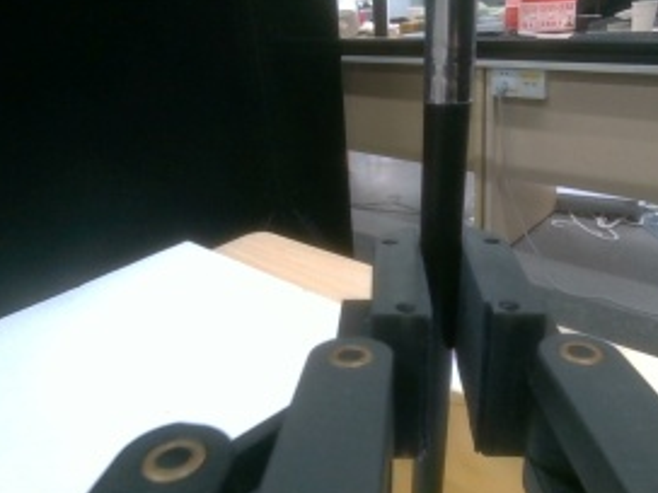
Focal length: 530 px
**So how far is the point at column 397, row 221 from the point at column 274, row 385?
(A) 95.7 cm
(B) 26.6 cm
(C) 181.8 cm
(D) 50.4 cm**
(C) 181.8 cm

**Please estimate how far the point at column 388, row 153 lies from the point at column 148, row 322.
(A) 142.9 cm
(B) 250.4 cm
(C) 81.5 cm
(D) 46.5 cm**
(A) 142.9 cm

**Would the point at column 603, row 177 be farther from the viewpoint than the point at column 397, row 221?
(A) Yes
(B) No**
(B) No

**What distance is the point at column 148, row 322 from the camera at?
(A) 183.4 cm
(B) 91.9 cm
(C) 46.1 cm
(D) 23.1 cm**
(C) 46.1 cm

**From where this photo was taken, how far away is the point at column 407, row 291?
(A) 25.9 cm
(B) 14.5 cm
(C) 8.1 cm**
(C) 8.1 cm

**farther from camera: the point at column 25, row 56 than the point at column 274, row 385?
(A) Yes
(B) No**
(A) Yes

